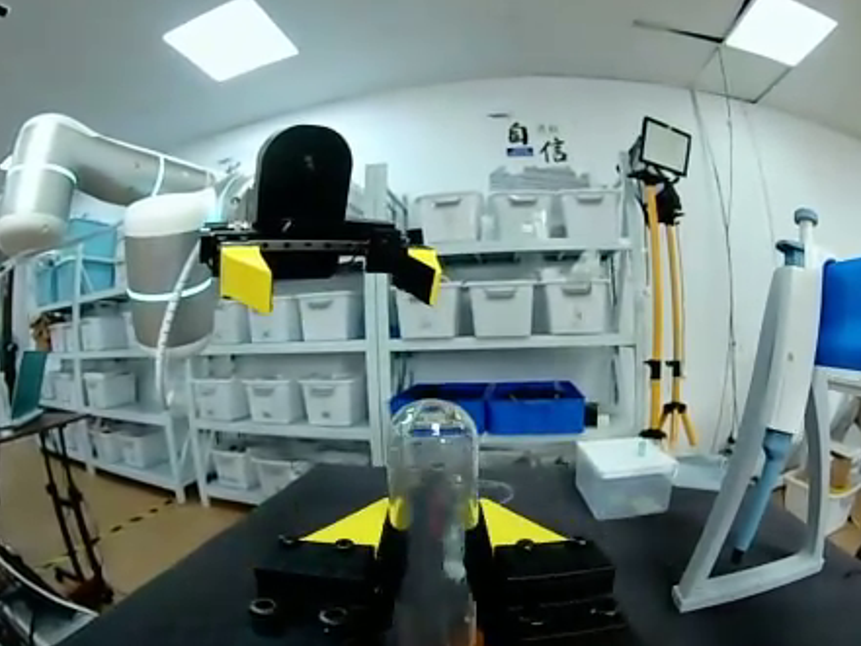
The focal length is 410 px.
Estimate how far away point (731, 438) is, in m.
2.02
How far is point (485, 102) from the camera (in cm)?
223.7
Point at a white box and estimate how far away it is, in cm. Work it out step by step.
Pixel: (500, 303)
Edges: (473, 309), (532, 309)
Apparent size = 532 - 473 = 59 px
Actual size ≈ 24.3 cm
Depth = focal length × actual size / apparent size = 410 × 24.3 / 59 = 168.9 cm
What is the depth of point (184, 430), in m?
2.31
